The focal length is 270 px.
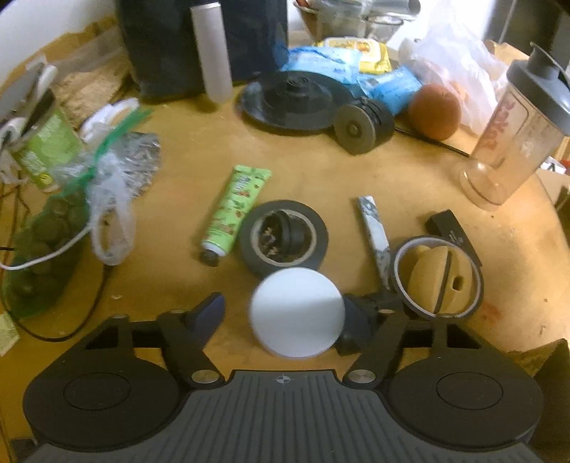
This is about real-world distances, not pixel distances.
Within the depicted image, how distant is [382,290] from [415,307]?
0.088ft

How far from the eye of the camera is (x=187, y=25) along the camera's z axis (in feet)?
0.727

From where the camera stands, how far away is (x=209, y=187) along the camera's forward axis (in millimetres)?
236

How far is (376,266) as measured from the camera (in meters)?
0.195

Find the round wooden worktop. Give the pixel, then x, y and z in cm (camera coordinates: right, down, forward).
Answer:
(356, 177), at (6.9, -5.9, 23.8)

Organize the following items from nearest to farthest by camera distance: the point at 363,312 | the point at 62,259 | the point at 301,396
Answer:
1. the point at 301,396
2. the point at 363,312
3. the point at 62,259

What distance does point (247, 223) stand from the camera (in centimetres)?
19.6

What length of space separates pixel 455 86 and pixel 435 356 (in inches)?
13.61

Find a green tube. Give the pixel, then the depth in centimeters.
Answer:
[233, 210], 20.2 centimeters

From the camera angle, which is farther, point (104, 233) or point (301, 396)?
point (104, 233)

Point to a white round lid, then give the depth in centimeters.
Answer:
(297, 312), 12.0 centimeters

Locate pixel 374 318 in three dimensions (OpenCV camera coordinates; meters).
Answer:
(0.036, 0.031, 0.096)

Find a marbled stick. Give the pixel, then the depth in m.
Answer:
(374, 232), 0.200 m

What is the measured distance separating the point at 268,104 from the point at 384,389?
0.286 meters

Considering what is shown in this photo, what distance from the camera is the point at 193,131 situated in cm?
27.6

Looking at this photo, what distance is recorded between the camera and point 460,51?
0.671ft

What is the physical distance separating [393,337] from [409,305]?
9.0 cm

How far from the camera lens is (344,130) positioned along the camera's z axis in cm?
23.7

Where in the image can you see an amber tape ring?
(438,278)

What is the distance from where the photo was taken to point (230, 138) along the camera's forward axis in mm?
268

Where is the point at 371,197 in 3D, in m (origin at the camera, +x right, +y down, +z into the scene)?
(0.076, -0.037, 0.217)

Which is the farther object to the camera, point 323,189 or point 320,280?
point 323,189
